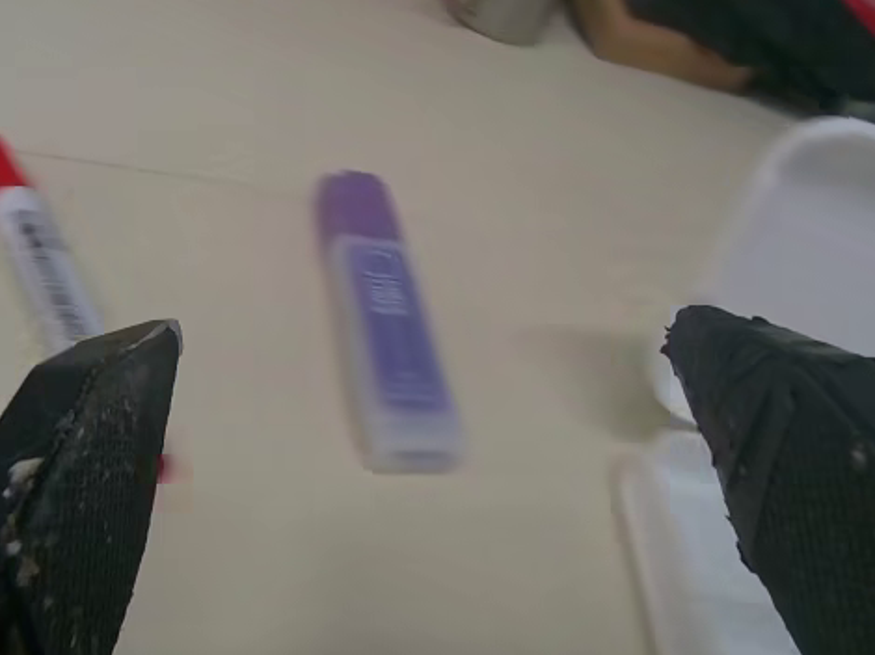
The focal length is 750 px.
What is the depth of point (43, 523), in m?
0.061
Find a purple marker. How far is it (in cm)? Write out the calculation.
Location: (388, 317)
Opposite edges: (337, 338), (423, 313)
Apparent size = √((423 - 337)² + (338 - 313)²) = 90 px
Real size ≈ 2.7 cm
Depth = focal length × real size / apparent size = 750 × 2.7 / 90 = 22.5 cm
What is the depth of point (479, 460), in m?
0.206
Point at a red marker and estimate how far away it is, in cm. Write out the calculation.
Location: (38, 259)
Opposite edges: (5, 248), (56, 225)
Apparent size = √((56 - 5)² + (248 - 225)²) = 56 px
Real size ≈ 1.5 cm
Depth = focal length × real size / apparent size = 750 × 1.5 / 56 = 20.1 cm
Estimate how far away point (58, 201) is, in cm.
23.7
